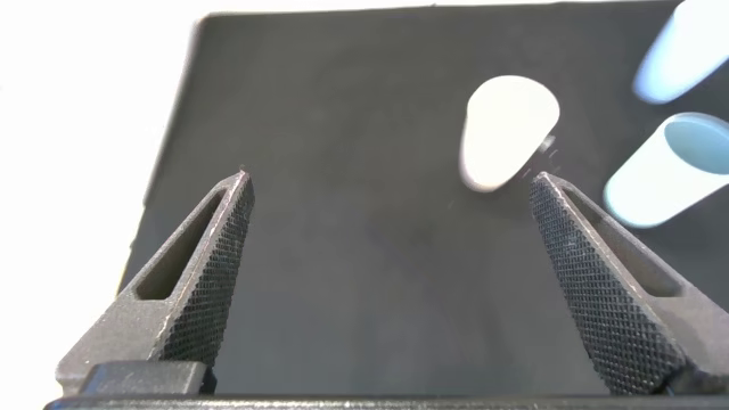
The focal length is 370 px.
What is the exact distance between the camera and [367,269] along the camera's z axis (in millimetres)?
383

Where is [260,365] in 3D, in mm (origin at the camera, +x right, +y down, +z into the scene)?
(-91, 151, 344)

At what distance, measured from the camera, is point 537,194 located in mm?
115

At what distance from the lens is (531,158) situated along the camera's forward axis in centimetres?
43.9

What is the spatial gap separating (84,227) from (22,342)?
0.409 ft

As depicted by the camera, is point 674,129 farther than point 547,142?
No

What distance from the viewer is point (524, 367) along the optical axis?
32.8 cm

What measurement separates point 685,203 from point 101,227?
0.60m

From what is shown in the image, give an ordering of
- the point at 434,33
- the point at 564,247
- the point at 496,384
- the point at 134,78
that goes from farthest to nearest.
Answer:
the point at 434,33, the point at 134,78, the point at 496,384, the point at 564,247

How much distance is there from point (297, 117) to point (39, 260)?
0.33 metres

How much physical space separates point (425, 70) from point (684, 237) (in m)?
0.36

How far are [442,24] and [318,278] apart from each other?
0.44m

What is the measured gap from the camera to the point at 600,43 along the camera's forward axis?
1.734 feet

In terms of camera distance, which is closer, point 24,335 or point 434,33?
point 24,335

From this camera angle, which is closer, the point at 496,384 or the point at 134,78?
the point at 496,384

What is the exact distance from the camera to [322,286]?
37.8 centimetres

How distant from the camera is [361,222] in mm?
410

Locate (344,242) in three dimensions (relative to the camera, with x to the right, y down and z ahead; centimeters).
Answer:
(-1.4, 4.2, 40.0)

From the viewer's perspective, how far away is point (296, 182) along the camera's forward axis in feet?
1.45

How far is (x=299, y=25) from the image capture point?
0.60m

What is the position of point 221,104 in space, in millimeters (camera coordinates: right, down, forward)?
(-192, -140, 517)

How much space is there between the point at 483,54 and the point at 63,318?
60.7cm

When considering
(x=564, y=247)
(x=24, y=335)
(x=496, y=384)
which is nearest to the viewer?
(x=564, y=247)
